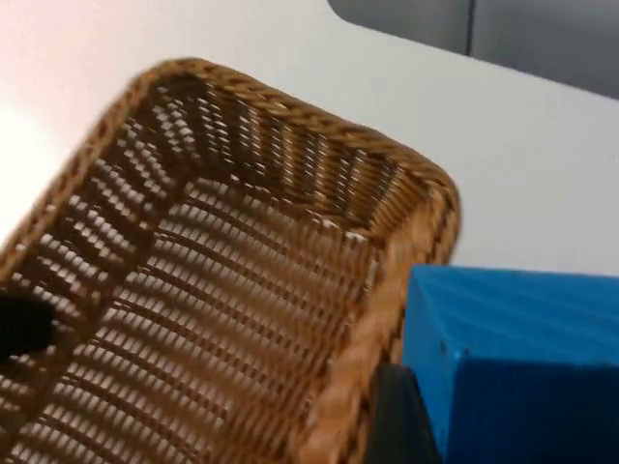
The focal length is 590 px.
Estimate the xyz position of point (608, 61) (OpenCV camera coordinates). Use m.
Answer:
(0.279, -0.174, 0.552)

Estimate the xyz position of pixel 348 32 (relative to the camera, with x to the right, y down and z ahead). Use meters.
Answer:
(0.039, -0.212, 0.580)

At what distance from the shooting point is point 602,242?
0.453m

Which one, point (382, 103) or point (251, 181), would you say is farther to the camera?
point (382, 103)

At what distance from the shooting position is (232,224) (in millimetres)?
457

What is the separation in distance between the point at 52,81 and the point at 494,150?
17.23 inches

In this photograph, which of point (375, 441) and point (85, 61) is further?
point (85, 61)

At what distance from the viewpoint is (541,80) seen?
1.725 feet

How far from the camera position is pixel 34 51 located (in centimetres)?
62.6

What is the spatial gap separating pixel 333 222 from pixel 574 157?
0.211 metres

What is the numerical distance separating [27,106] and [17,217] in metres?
0.128

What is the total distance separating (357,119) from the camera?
0.533m

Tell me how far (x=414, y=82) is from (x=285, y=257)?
22.1 cm

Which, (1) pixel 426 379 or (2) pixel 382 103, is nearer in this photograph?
(1) pixel 426 379

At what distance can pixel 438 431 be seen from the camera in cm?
9.2

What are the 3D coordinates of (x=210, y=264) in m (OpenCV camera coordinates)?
(-0.074, 0.012, 0.443)

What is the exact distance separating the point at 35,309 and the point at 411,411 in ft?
0.804

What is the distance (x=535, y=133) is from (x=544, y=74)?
135mm

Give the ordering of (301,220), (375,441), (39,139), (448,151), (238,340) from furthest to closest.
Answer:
(39,139)
(448,151)
(301,220)
(238,340)
(375,441)

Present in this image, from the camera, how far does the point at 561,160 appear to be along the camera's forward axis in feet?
1.600

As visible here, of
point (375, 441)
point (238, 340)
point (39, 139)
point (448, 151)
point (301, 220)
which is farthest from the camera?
point (39, 139)

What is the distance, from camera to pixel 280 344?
0.408 metres

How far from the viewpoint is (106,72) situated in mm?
600
